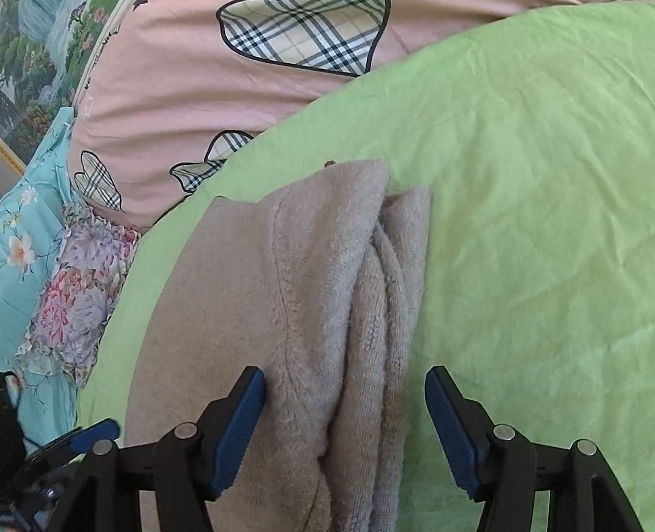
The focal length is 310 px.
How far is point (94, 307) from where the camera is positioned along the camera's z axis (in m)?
0.649

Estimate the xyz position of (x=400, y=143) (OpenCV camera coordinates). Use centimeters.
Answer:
(6.3, -11.1, 25.6)

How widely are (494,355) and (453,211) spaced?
10.0 centimetres

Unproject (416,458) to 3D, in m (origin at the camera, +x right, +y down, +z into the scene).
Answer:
(0.040, 0.088, 0.118)

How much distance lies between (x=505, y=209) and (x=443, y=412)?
0.128 m

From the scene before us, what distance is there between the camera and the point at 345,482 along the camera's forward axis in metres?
0.096

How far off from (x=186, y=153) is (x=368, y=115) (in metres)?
0.352

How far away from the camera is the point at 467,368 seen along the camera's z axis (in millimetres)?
129

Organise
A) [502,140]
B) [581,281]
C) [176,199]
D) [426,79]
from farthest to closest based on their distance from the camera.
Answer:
[176,199], [426,79], [502,140], [581,281]

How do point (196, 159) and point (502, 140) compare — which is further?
point (196, 159)

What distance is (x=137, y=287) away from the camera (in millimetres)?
564

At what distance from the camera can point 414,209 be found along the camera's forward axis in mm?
195

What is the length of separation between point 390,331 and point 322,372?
42 millimetres

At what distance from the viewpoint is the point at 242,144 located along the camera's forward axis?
0.473 meters

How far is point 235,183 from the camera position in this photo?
44.1 centimetres

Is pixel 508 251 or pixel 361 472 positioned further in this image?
pixel 508 251

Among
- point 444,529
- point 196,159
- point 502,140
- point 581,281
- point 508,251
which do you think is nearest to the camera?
point 444,529

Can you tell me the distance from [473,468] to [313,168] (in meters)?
0.320

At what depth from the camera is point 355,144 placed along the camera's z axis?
0.992 ft

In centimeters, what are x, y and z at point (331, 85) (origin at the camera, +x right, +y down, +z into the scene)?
(0.2, -24.6, 36.9)

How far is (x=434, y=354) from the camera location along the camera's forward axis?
14.6 centimetres

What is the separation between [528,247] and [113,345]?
725mm

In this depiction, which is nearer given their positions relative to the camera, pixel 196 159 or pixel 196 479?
pixel 196 479
